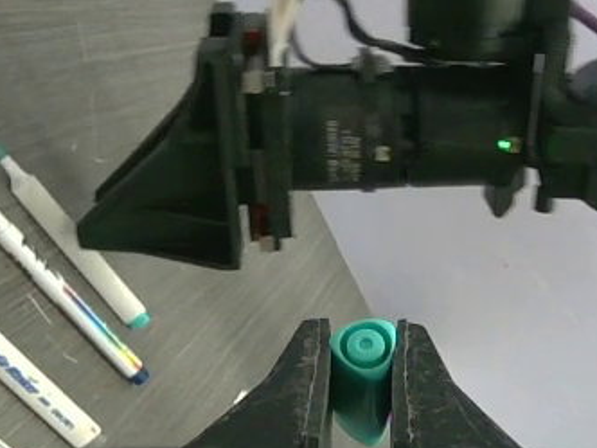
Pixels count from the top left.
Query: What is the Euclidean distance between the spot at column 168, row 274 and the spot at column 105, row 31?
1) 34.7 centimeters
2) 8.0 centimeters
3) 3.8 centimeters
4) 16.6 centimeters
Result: 4
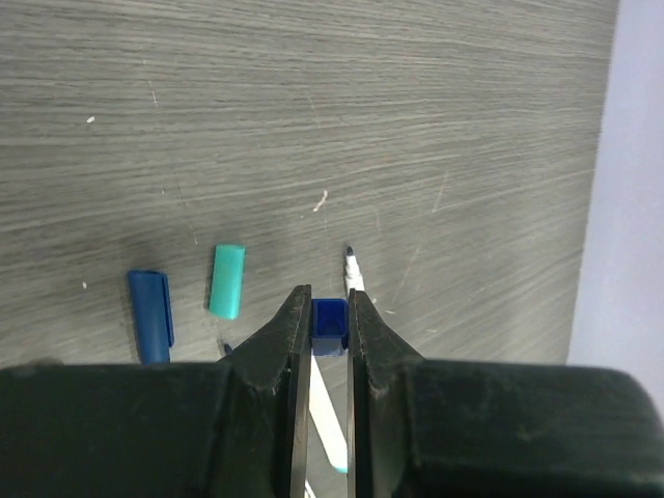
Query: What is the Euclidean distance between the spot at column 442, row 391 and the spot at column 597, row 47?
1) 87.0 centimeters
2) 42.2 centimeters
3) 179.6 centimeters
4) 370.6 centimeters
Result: 2
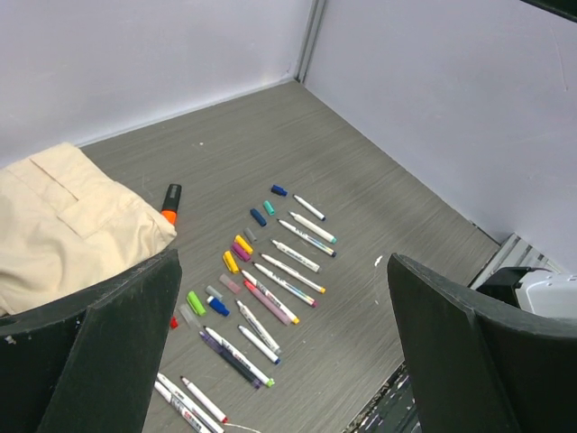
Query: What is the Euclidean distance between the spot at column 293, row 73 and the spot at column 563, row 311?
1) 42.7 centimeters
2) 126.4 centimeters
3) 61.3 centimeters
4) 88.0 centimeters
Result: 4
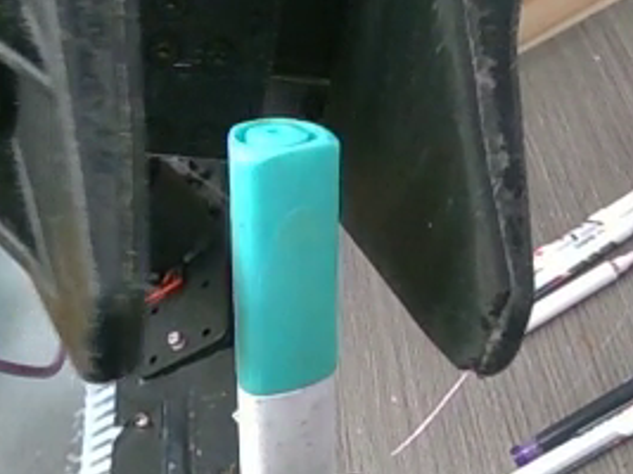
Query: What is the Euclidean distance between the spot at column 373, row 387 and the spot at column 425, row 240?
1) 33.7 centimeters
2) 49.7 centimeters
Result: 1
